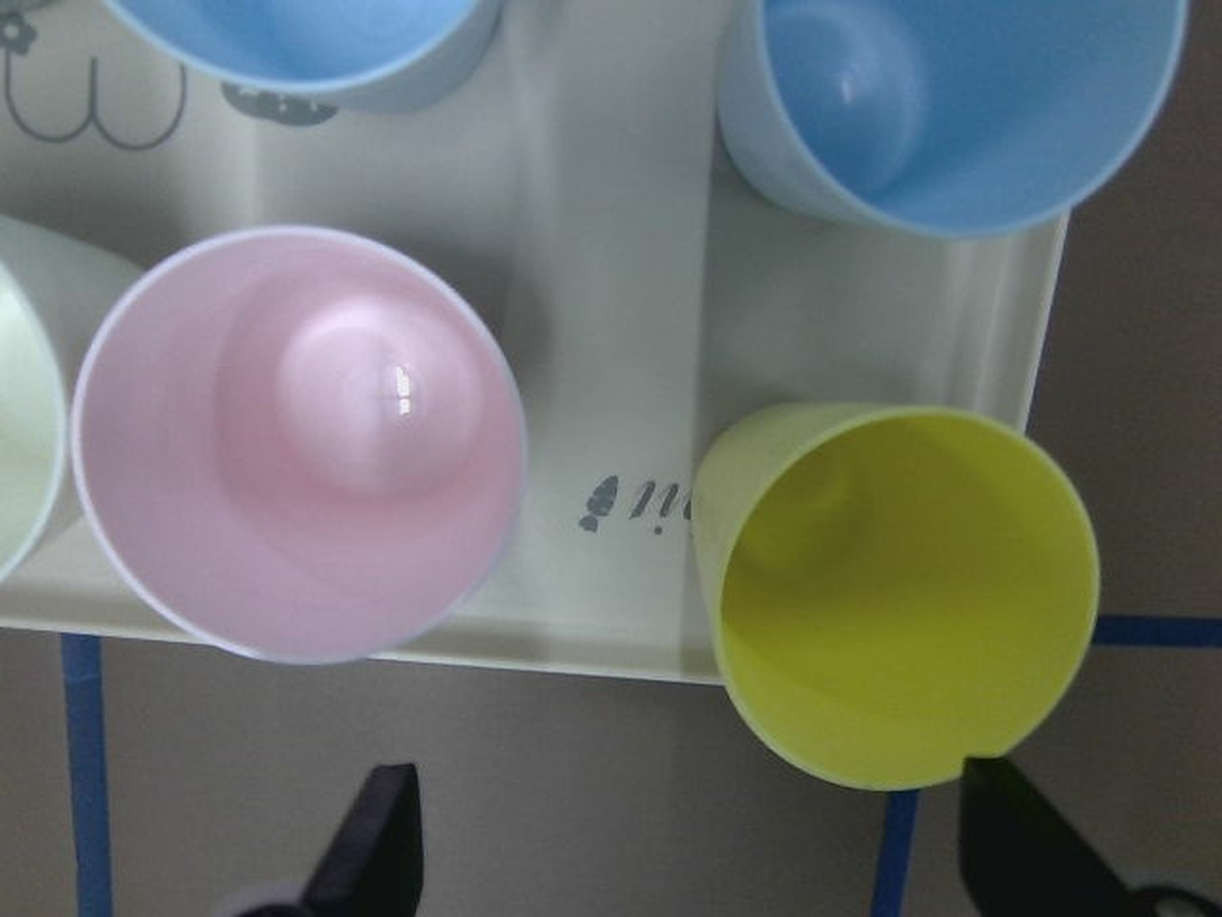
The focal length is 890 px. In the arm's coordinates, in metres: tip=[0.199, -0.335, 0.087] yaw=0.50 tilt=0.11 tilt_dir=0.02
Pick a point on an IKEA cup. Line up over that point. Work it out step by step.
IKEA cup: at (898, 558)
Spot straight below the gripper: (629, 610)
Offset right in the image ≈ 0.068 m
Offset up in the image ≈ 0.020 m
Image right, in the arm's axes = (cos(yaw), sin(yaw)) = (cos(0.50), sin(0.50)) = (0.878, 0.479)
Image up, in the arm's axes = (-sin(yaw), cos(yaw)) = (-0.479, 0.878)
Move = offset right · image right + offset up · image up = 0.068 · (0.878, 0.479) + 0.020 · (-0.479, 0.878) = (0.050, 0.050) m
Goal = tip + move = (0.199, -0.335) + (0.050, 0.050) = (0.249, -0.285) m
Distance to move = √(0.050² + 0.050²) = 0.071 m
Lined up already (within 0.02 m)? 0.071 ≥ 0.02, so no
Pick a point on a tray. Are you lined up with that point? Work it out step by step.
Tray: at (655, 304)
Spot straight below the gripper: (629, 610)
Offset right in the image ≈ 0.008 m
Offset up in the image ≈ 0.086 m
Image right, in the arm's axes = (cos(yaw), sin(yaw)) = (cos(0.50), sin(0.50)) = (0.878, 0.479)
Image up, in the arm's axes = (-sin(yaw), cos(yaw)) = (-0.479, 0.878)
Move = offset right · image right + offset up · image up = 0.008 · (0.878, 0.479) + 0.086 · (-0.479, 0.878) = (-0.034, 0.079) m
Goal = tip + move = (0.199, -0.335) + (-0.034, 0.079) = (0.165, -0.256) m
Distance to move = √((-0.034)² + 0.079²) = 0.086 m
Lined up (within 0.02 m)? 0.086 ≥ 0.02, so no
